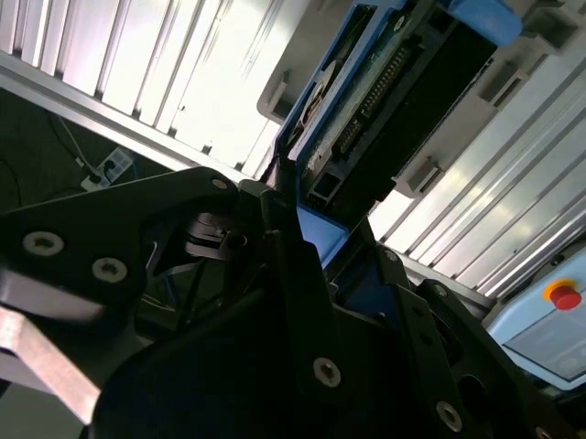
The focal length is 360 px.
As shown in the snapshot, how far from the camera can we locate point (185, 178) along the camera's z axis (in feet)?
0.346

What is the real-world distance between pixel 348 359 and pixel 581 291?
1.687ft

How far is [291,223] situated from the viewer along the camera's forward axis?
0.360 ft

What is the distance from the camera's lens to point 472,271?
0.479 meters

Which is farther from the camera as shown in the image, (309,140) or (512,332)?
(512,332)

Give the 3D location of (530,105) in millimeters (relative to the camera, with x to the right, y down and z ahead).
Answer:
(243, -113, 364)

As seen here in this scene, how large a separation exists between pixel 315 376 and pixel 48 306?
49mm

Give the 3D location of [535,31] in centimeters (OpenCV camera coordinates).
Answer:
(20.6, -15.7, 30.3)

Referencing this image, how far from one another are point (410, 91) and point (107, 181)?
4.620 feet

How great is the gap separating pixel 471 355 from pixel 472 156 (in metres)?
0.344

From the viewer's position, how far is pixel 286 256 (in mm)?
92

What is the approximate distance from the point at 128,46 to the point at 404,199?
0.331 metres

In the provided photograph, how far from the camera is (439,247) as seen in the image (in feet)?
1.507

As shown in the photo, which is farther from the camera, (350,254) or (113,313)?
(350,254)

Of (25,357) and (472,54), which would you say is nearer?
(25,357)

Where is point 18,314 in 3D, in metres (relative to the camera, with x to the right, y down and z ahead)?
(-0.049, 0.018, 0.065)

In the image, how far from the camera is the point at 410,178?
0.398 m

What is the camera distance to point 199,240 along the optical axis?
10.9 centimetres

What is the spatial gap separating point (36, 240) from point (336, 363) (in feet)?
0.202

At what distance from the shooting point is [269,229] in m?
0.102

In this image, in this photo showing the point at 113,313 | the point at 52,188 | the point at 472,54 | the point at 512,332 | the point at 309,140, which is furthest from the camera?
the point at 52,188

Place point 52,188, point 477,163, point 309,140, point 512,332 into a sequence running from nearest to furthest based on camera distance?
point 309,140
point 477,163
point 512,332
point 52,188

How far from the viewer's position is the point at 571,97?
359 millimetres
